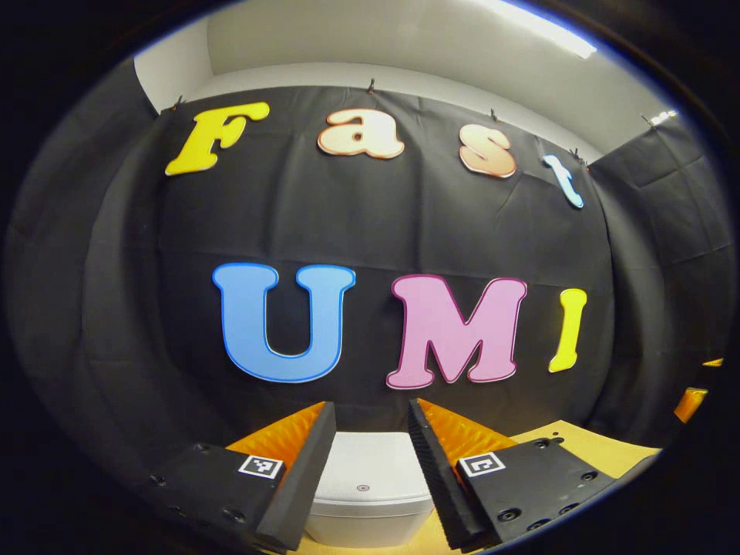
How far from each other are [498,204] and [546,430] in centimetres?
90.0

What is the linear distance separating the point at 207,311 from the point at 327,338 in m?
0.306

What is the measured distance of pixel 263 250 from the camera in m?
0.516

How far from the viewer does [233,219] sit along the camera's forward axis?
513 millimetres

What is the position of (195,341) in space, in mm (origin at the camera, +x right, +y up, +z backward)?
(-448, -182, -493)

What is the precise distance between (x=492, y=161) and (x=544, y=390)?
0.830m

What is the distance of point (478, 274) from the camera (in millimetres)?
556

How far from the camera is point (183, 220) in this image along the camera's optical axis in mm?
499

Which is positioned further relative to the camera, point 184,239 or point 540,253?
point 540,253

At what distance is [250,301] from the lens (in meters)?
0.501

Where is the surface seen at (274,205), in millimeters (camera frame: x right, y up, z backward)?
(-224, 192, -522)

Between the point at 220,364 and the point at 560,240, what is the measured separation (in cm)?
103.8

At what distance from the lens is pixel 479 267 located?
1.829ft

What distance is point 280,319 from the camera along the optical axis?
51.5 centimetres

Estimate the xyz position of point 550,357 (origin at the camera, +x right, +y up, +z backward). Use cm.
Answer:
(54.3, -26.6, -55.3)

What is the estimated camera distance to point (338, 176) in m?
0.546

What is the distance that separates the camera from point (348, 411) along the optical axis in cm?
53.1

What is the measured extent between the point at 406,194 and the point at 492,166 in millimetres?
317

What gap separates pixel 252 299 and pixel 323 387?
286 mm
